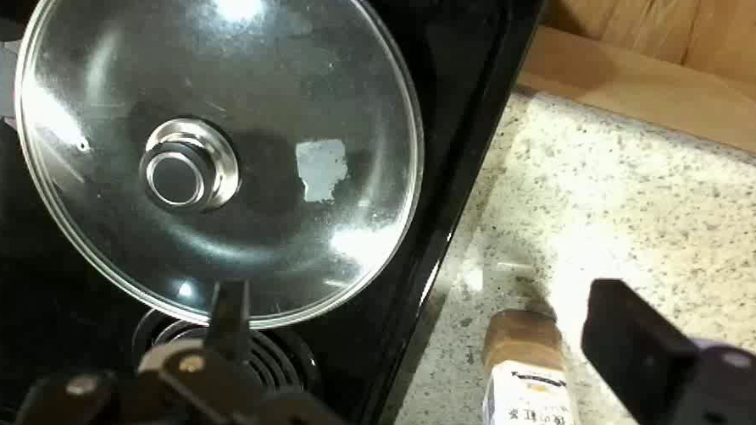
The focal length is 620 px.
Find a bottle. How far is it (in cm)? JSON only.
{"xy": [528, 407], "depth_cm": 42.0}
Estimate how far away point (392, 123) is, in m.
0.436
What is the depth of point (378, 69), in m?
0.422
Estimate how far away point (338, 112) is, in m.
0.441
